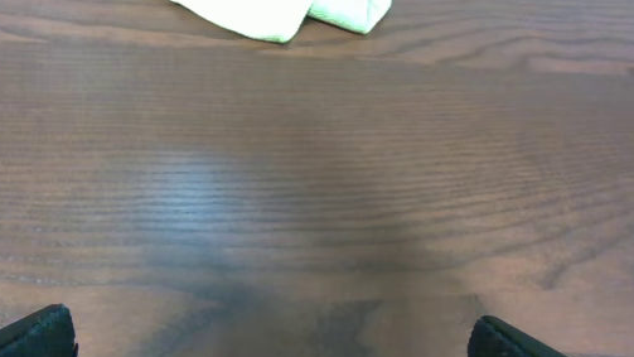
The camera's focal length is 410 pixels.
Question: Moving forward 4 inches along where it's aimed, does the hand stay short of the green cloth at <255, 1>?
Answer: Yes

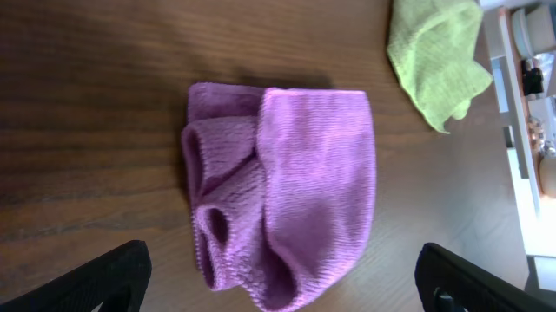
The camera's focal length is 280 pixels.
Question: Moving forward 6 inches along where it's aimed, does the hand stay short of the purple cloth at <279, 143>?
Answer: No

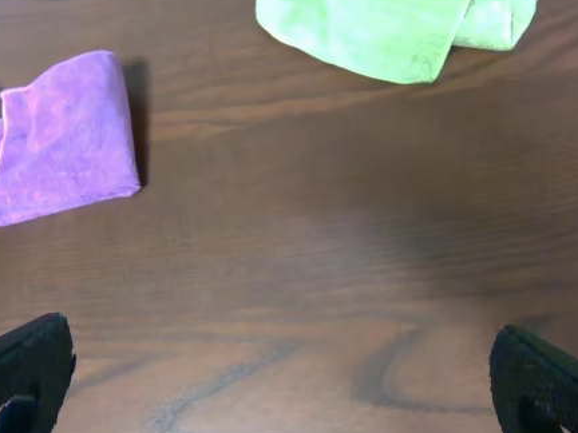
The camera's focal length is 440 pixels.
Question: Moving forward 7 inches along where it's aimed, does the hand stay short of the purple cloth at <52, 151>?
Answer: Yes

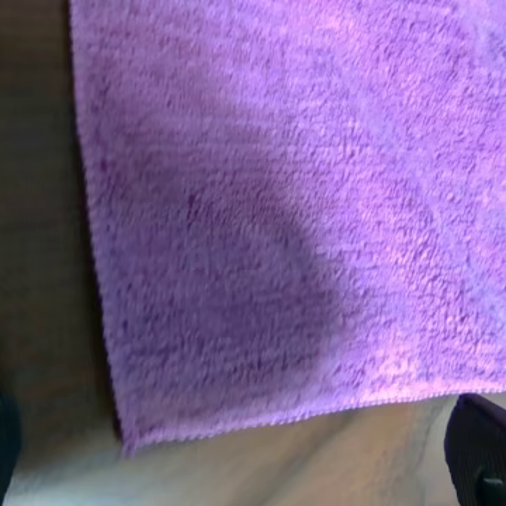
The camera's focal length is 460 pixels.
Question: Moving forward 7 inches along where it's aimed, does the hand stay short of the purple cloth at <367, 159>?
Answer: No

